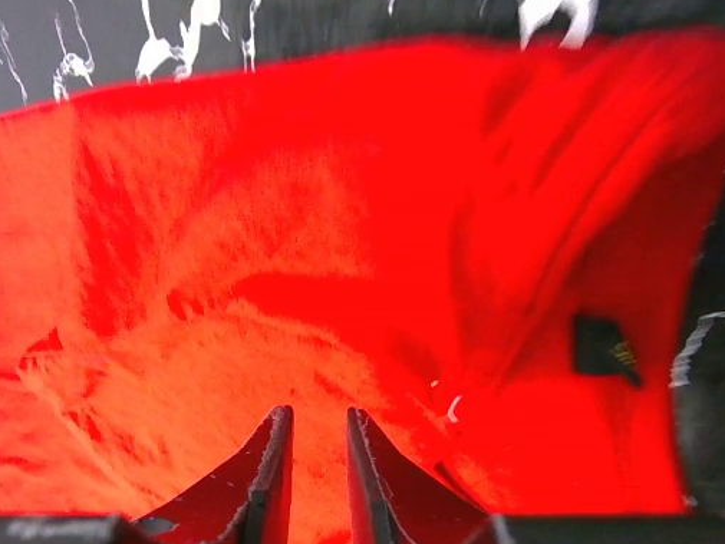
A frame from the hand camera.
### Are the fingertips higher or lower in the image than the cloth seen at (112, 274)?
The fingertips are lower in the image.

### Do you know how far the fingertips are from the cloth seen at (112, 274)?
It's 13.5 cm.

